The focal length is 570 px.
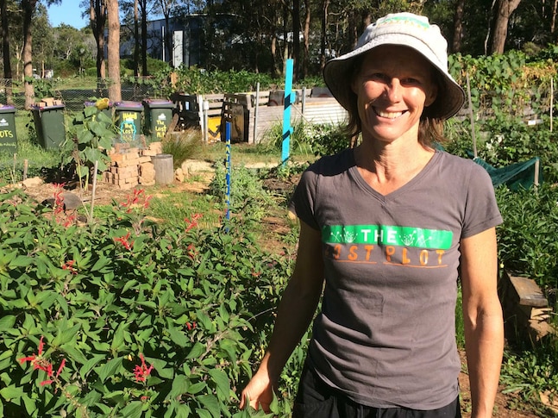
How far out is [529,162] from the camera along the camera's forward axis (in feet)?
20.8

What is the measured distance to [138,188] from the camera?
29.8ft

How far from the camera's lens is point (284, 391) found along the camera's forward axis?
2823mm

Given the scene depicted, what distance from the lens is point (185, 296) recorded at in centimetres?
221

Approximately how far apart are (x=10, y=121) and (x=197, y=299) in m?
11.9

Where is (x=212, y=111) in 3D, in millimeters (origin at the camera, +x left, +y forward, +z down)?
(1761, 15101, -2579)

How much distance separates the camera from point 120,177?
9.15 meters

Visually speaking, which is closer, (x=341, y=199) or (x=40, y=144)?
(x=341, y=199)

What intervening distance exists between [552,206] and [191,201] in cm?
493

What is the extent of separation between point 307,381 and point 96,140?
6.22 metres

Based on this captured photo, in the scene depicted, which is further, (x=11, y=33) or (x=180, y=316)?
(x=11, y=33)

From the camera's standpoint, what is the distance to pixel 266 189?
9.03 metres

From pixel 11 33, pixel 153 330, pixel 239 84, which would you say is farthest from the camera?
pixel 11 33

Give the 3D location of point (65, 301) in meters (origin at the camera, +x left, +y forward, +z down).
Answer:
(0.70, 1.85, 0.30)

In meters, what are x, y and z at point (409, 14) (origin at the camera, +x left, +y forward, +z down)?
(-0.36, 1.61, -0.54)

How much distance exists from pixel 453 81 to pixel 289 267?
1.65 metres

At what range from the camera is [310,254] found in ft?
5.90

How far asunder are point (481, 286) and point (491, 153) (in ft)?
25.5

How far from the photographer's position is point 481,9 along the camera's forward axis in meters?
39.7

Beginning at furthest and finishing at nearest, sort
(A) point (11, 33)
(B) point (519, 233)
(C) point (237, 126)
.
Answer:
(A) point (11, 33), (C) point (237, 126), (B) point (519, 233)

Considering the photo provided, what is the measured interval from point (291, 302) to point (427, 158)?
61 centimetres

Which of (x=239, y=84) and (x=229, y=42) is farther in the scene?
(x=229, y=42)

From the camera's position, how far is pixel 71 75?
6263 centimetres
